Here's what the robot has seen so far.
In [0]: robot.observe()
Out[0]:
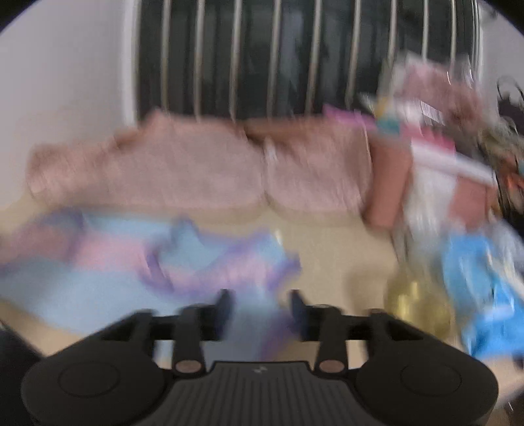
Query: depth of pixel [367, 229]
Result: approx. 360 millimeters
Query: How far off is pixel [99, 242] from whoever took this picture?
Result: approx. 293 millimeters
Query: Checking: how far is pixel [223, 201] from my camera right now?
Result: approx. 384 millimeters
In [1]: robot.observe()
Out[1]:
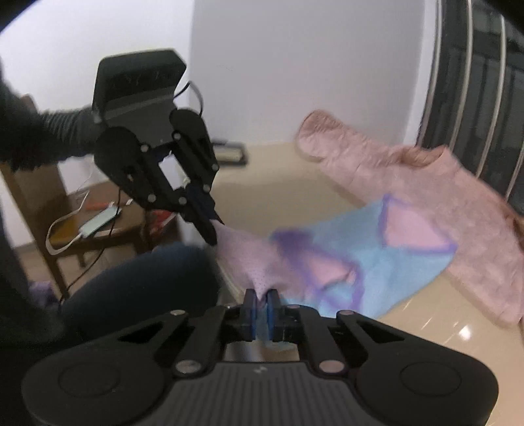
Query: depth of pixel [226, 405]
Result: approx. 42 millimeters
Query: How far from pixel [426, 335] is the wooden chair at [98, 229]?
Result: approx. 842 millimeters
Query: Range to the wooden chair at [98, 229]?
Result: approx. 664 millimeters
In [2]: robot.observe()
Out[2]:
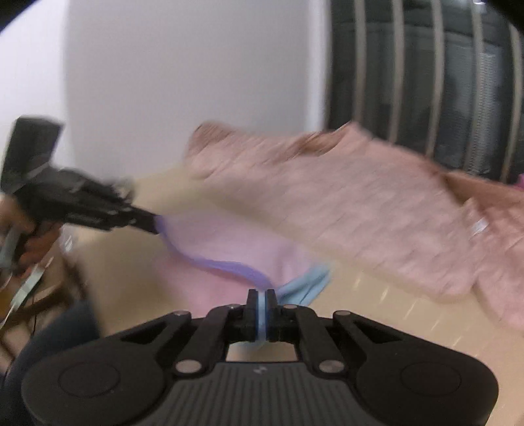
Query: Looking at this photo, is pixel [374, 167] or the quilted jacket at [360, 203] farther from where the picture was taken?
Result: pixel [374, 167]
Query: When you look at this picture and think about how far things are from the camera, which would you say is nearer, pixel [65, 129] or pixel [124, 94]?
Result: pixel [65, 129]
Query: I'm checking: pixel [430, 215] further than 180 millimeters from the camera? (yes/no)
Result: yes
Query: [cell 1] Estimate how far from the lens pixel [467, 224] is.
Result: approx. 381 millimeters
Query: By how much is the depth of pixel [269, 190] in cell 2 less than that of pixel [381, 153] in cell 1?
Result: 144 millimeters
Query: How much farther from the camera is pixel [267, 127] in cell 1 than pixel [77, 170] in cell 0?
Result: 159 millimeters
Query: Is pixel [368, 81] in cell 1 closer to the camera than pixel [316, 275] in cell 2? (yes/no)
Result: no
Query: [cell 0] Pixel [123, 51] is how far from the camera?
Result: approx. 705 millimeters
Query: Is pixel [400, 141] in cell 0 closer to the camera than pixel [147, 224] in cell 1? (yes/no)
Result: yes
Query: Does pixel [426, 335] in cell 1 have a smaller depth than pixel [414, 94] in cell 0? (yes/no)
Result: yes
